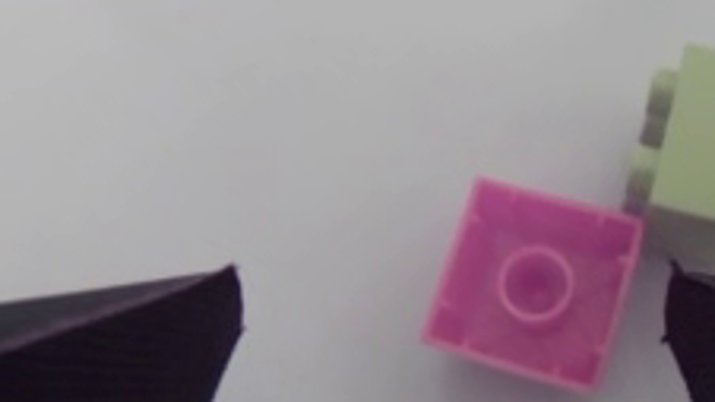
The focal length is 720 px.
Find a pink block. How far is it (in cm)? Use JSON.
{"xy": [539, 264], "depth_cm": 12.1}
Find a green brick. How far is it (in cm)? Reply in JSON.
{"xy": [710, 121], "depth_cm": 11.7}
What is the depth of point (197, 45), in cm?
17.8
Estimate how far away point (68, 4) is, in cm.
19.3
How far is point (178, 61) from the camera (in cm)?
17.7
